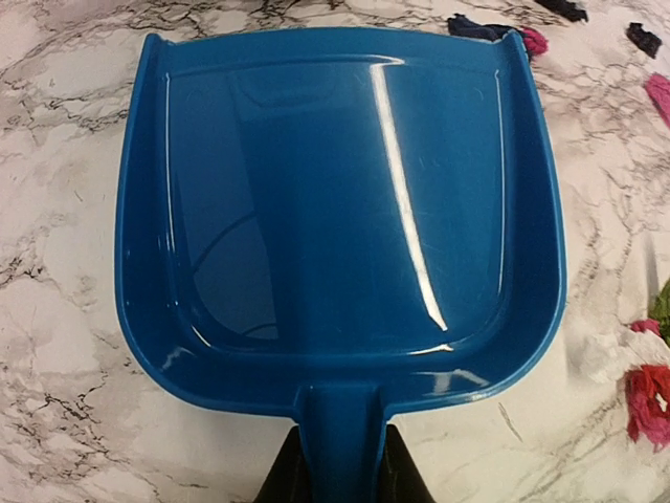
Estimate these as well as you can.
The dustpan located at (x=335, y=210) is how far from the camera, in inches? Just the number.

3.8

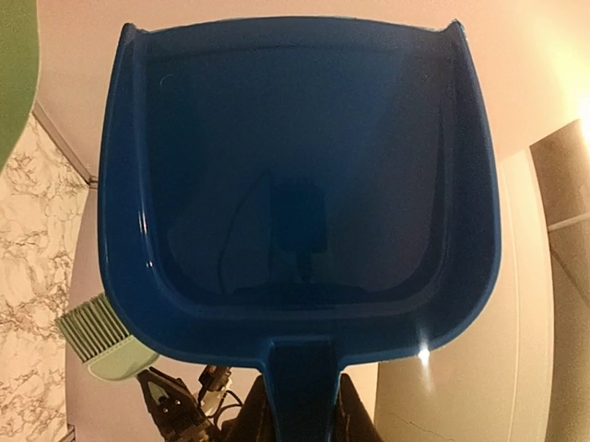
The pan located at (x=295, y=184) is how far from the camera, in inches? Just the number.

3.8

